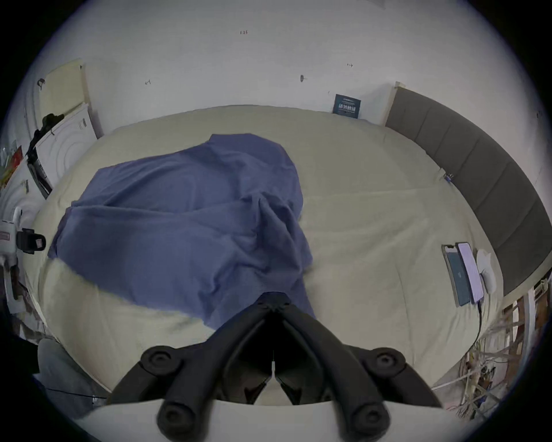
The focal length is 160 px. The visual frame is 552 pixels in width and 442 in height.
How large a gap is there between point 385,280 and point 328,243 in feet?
0.342

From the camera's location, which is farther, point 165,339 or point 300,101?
point 300,101

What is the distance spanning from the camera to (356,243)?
227mm

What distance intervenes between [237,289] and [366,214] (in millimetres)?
241

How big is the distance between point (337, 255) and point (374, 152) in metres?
0.416

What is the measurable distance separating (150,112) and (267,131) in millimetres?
983

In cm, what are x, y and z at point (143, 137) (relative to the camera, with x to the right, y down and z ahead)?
(-55.2, -34.6, 47.1)

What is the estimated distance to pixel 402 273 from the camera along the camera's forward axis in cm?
19.7

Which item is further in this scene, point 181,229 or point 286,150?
point 286,150

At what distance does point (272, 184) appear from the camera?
25.3 centimetres

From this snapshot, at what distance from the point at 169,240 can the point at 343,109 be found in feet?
3.660

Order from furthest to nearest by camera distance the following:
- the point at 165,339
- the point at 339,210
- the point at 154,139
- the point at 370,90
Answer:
the point at 370,90
the point at 154,139
the point at 339,210
the point at 165,339

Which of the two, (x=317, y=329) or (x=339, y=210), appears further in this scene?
(x=339, y=210)

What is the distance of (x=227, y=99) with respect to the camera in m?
0.761

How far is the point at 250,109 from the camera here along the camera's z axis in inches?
26.82

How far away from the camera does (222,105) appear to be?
0.782 meters

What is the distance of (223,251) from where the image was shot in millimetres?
180

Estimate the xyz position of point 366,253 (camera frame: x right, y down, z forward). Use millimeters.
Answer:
(133, 48, 216)

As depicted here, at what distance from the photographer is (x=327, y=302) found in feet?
0.573

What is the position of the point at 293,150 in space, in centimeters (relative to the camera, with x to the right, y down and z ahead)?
(4.3, -17.4, 37.9)

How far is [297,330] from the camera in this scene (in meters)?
0.064

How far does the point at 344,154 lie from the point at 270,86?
0.706 metres

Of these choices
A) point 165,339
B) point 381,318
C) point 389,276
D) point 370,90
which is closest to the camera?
point 165,339
